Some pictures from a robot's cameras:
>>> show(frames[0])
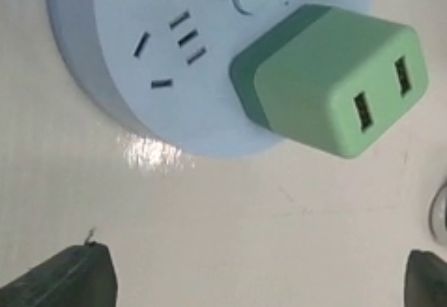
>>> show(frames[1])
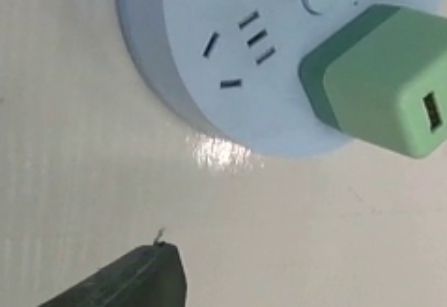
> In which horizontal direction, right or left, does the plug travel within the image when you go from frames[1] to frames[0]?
Left
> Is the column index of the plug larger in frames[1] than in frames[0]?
Yes
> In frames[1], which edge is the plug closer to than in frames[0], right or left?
Right
